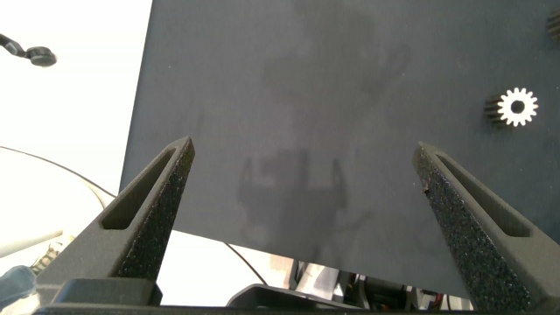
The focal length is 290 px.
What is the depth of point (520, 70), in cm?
33.3
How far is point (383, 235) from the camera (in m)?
0.353
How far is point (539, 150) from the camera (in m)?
0.336
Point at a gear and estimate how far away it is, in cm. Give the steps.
Pixel: (510, 108)
Opposite edges: (505, 94), (519, 123)
Apparent size = √((519 - 505)² + (123 - 94)²) = 32 px
Physical size ≈ 3.6 cm
Depth = focal length × physical size / apparent size = 290 × 3.6 / 32 = 32.6 cm
